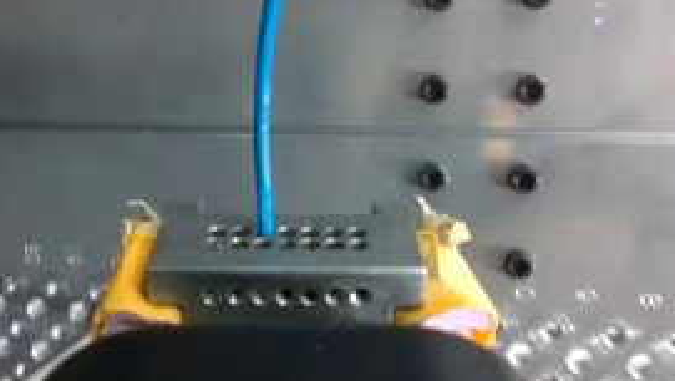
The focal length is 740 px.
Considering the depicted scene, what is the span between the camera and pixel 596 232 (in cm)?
26.1

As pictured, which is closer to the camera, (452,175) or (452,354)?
(452,354)

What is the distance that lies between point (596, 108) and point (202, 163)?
141 mm

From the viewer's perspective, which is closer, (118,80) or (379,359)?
(379,359)

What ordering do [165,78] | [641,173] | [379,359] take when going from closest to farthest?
[379,359] → [641,173] → [165,78]

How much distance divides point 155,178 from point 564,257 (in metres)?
0.155

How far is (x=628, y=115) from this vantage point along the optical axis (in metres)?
0.250

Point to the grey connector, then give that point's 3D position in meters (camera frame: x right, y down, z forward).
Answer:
(282, 257), at (-0.009, 0.011, 0.118)

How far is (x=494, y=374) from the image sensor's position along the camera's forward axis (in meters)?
0.084

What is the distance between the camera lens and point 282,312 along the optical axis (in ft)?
0.384

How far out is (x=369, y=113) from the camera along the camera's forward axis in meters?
0.267

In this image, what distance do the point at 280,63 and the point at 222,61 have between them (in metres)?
0.022

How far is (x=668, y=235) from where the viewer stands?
25.6 cm

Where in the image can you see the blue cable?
(270, 56)

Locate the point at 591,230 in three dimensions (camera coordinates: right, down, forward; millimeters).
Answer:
(86, 14, 261)

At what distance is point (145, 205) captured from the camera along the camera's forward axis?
0.289m

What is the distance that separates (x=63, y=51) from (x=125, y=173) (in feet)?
0.174

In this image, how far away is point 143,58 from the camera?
0.917ft

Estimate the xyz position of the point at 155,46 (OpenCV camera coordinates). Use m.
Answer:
(-0.068, -0.054, 0.277)
